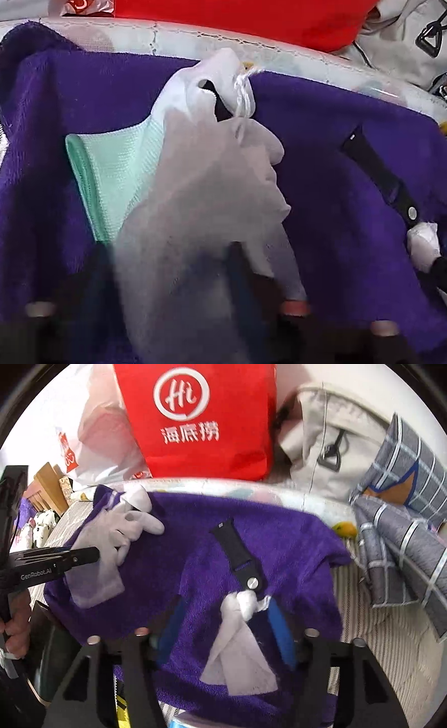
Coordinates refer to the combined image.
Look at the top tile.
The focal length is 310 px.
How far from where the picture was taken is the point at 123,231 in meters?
0.107

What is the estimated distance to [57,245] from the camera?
127 millimetres

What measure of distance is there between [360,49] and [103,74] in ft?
0.971

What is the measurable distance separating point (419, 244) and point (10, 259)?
0.250 meters

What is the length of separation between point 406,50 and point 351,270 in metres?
0.243

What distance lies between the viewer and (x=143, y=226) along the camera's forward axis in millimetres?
105

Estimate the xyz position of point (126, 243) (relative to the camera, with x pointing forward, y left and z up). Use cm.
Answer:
(10.6, 3.4, -2.2)

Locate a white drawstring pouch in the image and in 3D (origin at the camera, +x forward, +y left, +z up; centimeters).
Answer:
(198, 204), at (11.4, 0.9, -0.8)

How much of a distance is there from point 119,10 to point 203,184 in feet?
0.600

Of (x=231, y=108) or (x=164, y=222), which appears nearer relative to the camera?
(x=164, y=222)

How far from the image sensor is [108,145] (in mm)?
155

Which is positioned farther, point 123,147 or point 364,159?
point 364,159

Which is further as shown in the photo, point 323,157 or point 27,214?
point 323,157

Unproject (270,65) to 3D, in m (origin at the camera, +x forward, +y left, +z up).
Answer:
(0.190, -0.032, 0.074)

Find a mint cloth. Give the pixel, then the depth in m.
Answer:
(117, 168), 0.151 m

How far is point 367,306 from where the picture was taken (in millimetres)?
174

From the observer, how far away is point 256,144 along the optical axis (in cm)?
16.0

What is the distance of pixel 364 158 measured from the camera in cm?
22.8

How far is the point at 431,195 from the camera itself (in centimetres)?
23.1
